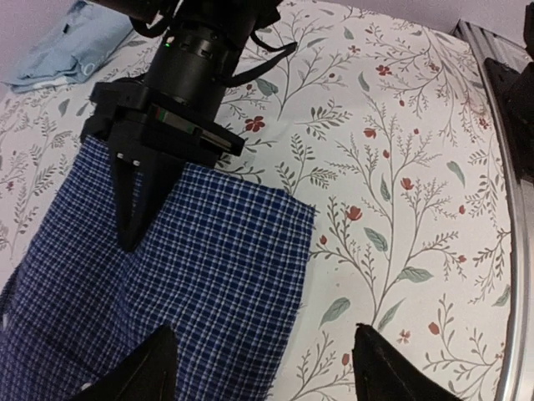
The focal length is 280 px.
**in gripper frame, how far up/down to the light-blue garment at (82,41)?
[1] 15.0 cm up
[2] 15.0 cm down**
[1]

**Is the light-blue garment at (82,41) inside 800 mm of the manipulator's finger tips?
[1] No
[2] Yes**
[2]

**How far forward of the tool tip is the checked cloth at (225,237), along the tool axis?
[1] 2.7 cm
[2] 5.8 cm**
[2]

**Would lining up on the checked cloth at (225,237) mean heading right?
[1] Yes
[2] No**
[2]

